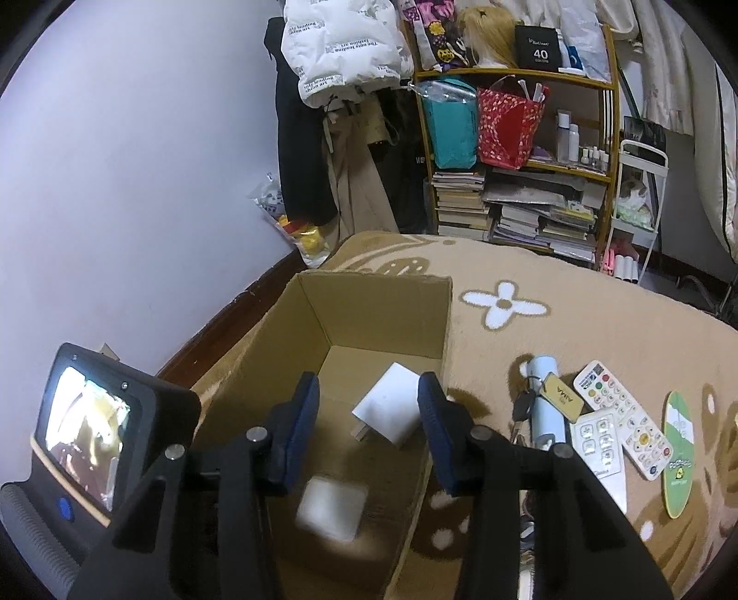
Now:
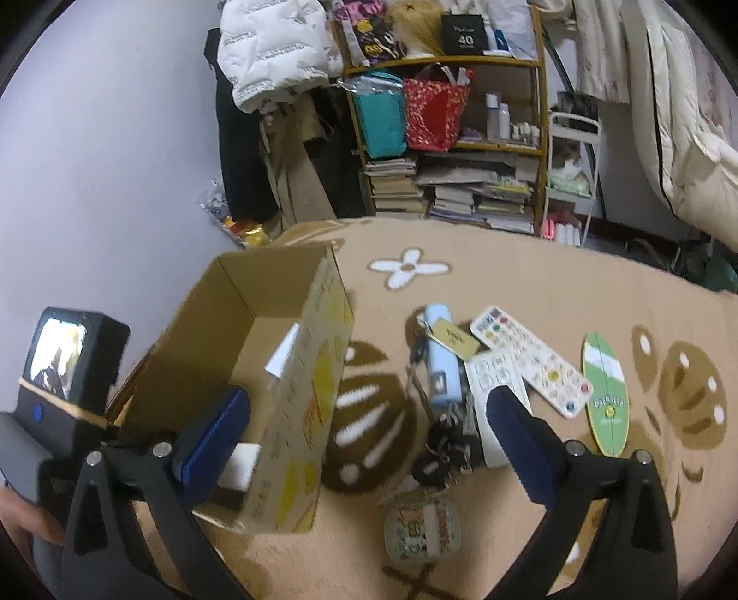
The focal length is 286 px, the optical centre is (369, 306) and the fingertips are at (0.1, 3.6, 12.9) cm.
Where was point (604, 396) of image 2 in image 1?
[678, 459]
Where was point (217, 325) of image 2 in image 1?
[292, 356]
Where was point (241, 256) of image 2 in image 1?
[326, 279]
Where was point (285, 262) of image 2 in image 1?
[388, 291]
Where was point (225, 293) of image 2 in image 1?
[301, 319]
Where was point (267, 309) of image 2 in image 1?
[348, 339]
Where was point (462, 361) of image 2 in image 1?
[568, 421]
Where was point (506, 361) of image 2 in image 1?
[609, 425]
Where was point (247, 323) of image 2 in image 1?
[322, 352]
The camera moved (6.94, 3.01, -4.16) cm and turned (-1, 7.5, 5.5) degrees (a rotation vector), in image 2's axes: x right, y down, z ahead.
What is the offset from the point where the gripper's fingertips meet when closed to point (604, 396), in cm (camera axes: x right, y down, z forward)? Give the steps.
In image 1: (678, 459)
Lens distortion: too large to triangulate
Depth ~ 19.6 cm
Right of the camera ~ 22.9 cm
Down from the camera ~ 8.8 cm
From the fingertips = (right, down, depth) - fingertips = (22.9, 8.8, 19.6) - (0.1, 3.6, 12.9) = (22.8, 5.2, 6.7) cm
Would the fingertips close on that exact spot? no
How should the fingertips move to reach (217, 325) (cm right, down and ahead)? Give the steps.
In image 1: (292, 356)
Lens distortion: too large to triangulate
Depth ~ 28.5 cm
Right of the camera ~ -16.9 cm
Down from the camera ~ 2.1 cm
From the fingertips = (right, down, depth) - fingertips = (-16.9, 2.1, 28.5) - (0.1, 3.6, 12.9) = (-17.0, -1.5, 15.6) cm
Would the fingertips close on that exact spot? no
